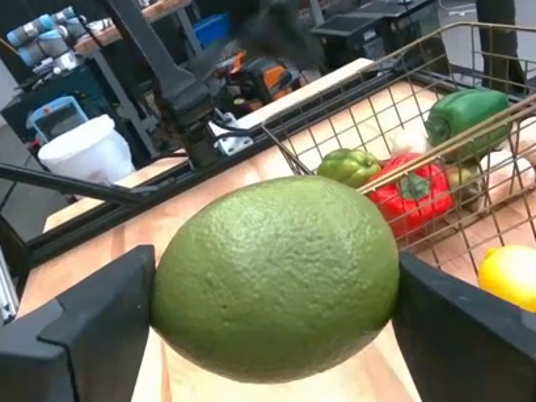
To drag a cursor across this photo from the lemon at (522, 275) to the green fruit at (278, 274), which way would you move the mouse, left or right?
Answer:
left
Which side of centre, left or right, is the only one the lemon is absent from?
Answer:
left
